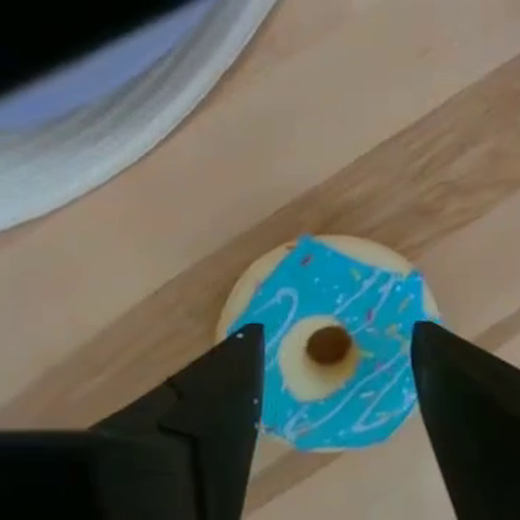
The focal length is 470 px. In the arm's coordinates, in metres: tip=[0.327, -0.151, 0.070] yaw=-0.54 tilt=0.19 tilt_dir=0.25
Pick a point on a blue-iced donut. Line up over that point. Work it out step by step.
Blue-iced donut: pixel (328, 340)
Where the gripper would land: (309, 290)
Gap right in the image ≈ 0.008 m
Gap up in the image ≈ -0.022 m
Image right, in the arm's axes = (cos(yaw), sin(yaw)) = (cos(-0.54), sin(-0.54)) = (0.858, -0.514)
Image up, in the arm's axes = (-sin(yaw), cos(yaw)) = (0.514, 0.858)
Move = gap right × image right + gap up × image up = 0.008 × (0.858, -0.514) + (-0.022) × (0.514, 0.858) = (-0.004, -0.023) m
Goal = tip + move = (0.327, -0.151) + (-0.004, -0.023) = (0.323, -0.174) m
Distance to move = √((-0.004)² + (-0.023)²) = 0.023 m
Already lined up (within 0.02 m)? 0.023 ≥ 0.02, so no
